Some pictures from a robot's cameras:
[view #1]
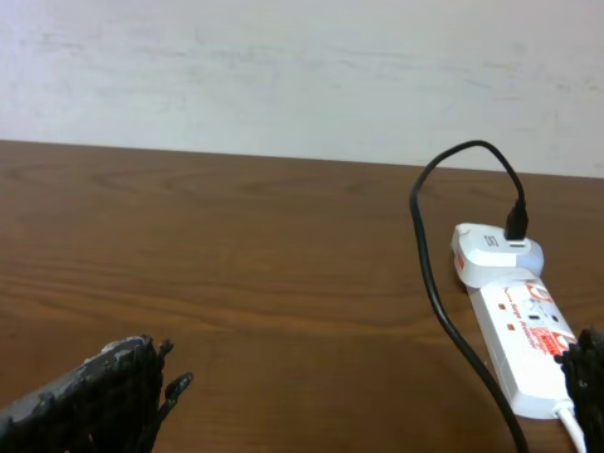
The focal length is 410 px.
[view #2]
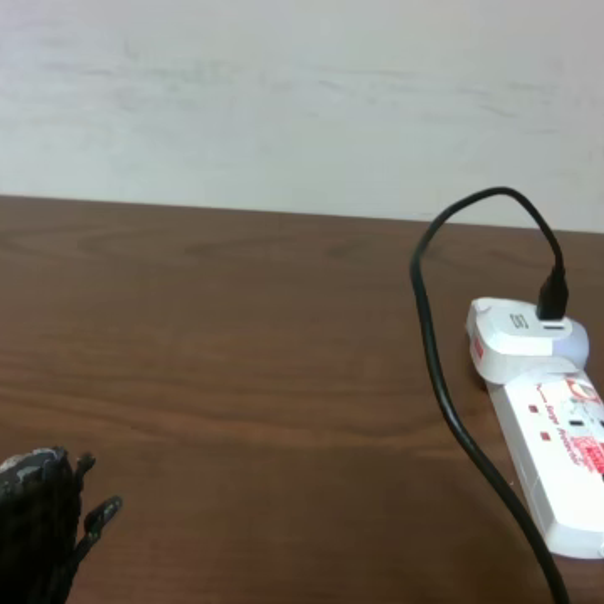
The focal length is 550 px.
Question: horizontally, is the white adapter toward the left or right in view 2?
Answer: Right.

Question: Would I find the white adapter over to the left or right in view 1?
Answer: Right.

